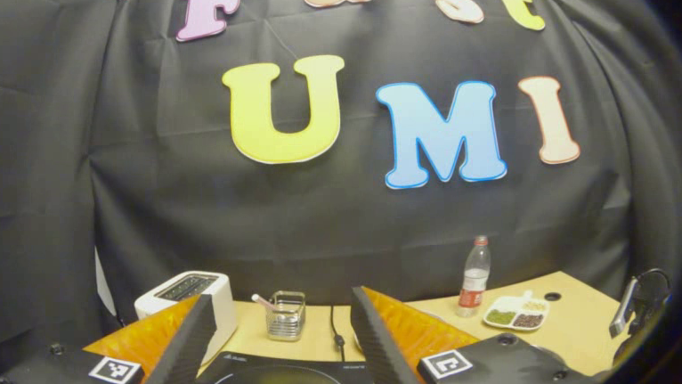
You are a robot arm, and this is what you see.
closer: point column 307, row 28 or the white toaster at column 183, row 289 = The white toaster at column 183, row 289.
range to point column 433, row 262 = 0.756 metres.
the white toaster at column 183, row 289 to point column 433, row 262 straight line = 0.635 metres.
